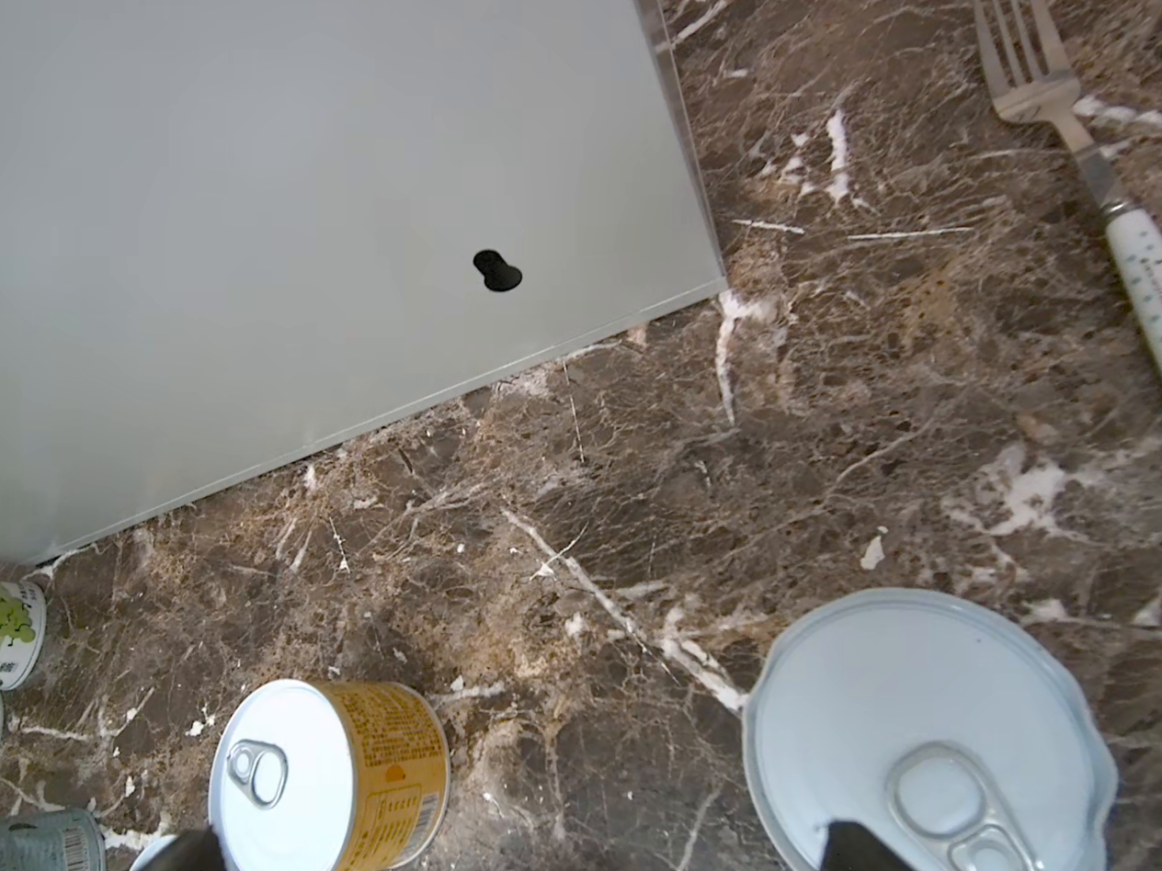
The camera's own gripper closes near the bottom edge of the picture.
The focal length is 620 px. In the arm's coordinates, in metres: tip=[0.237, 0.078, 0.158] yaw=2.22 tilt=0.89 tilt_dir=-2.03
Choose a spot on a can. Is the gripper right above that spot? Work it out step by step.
Can: at (329, 774)
Where the gripper would land: (719, 772)
Offset right in the image ~ -0.126 m
Offset up in the image ~ 0.000 m
Image right, in the arm's axes = (cos(yaw), sin(yaw)) = (cos(2.22), sin(2.22)) = (-0.605, 0.797)
Image up, in the arm's axes = (-sin(yaw), cos(yaw)) = (-0.797, -0.605)
Move = offset right * image right + offset up * image up = -0.126 * (-0.605, 0.797) + 0.000 * (-0.797, -0.605) = (0.076, -0.100) m
Target = tip + move = (0.237, 0.078) + (0.076, -0.100) = (0.313, -0.022) m
Distance to move = sqrt(0.076**2 + (-0.100)**2) = 0.126 m
Lined up (within 0.02 m)? 0.126 >= 0.02, so no
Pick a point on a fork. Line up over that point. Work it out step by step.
Fork: at (1033, 85)
Where the gripper would land: (719, 772)
Offset right in the image ~ 0.132 m
Offset up in the image ~ 0.216 m
Image right, in the arm's axes = (cos(yaw), sin(yaw)) = (cos(2.22), sin(2.22)) = (-0.605, 0.797)
Image up, in the arm's axes = (-sin(yaw), cos(yaw)) = (-0.797, -0.605)
Move = offset right * image right + offset up * image up = 0.132 * (-0.605, 0.797) + 0.216 * (-0.797, -0.605) = (-0.252, -0.025) m
Target = tip + move = (0.237, 0.078) + (-0.252, -0.025) = (-0.015, 0.053) m
Distance to move = sqrt((-0.252)**2 + (-0.025)**2) = 0.253 m
Already lined up (within 0.02 m)? 0.253 >= 0.02, so no
